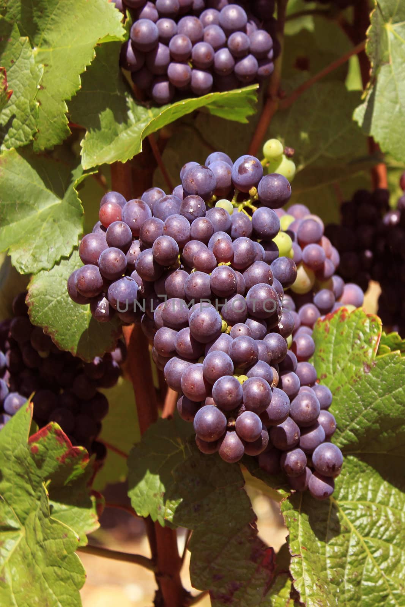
Input: Report the depth value at the grape bunch at (222,309).
Output: 332 mm
Input: Which of these is closer to the viewer: the grape stem at (321,75) or the green leaf at (133,117)?
Output: the green leaf
Input: Can you tell how far the surface at (127,344) is from the camera?
Output: 424 mm
Input: Can you tell me which is farther away, the surface at (356,381) or the surface at (177,365)?
Output: the surface at (356,381)
Input: What is the distance between the camera and the surface at (276,480)?
Output: 366 mm
